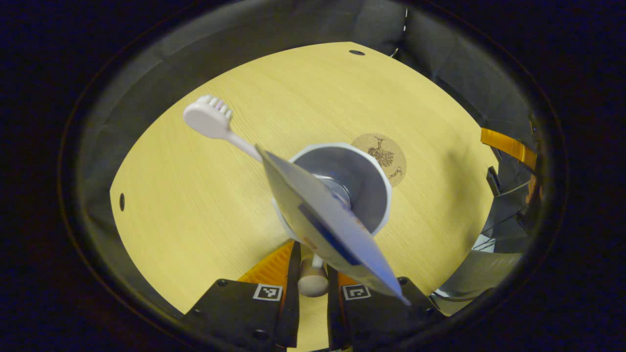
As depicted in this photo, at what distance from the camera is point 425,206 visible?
0.226m

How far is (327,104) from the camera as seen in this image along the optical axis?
0.287 m

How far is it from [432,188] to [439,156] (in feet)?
0.320

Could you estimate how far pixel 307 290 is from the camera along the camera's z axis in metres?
0.067

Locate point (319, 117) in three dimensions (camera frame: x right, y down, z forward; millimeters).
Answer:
(13, -134, 275)

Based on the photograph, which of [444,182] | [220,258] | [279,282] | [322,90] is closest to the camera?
[279,282]

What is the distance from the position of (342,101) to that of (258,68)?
31.2 centimetres

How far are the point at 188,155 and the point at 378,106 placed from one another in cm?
42.8

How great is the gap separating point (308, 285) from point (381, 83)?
0.492 meters

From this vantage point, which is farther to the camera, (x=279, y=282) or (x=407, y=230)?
(x=407, y=230)

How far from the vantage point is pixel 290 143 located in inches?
10.03

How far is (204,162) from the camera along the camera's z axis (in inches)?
9.54

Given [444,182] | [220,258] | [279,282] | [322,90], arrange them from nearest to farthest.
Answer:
[279,282] → [220,258] → [444,182] → [322,90]

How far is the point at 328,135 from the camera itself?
260 millimetres

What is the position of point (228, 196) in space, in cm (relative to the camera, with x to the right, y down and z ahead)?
(-13.6, 3.1, 22.4)

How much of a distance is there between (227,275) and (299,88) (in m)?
0.449

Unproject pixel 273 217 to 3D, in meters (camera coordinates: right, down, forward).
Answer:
(-0.057, 0.063, 0.216)

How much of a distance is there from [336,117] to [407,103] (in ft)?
0.725

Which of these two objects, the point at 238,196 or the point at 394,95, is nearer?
the point at 238,196

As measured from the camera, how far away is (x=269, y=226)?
0.211m

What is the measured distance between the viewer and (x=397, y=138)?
265 millimetres

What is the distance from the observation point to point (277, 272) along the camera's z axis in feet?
0.255

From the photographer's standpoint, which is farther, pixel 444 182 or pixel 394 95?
pixel 394 95
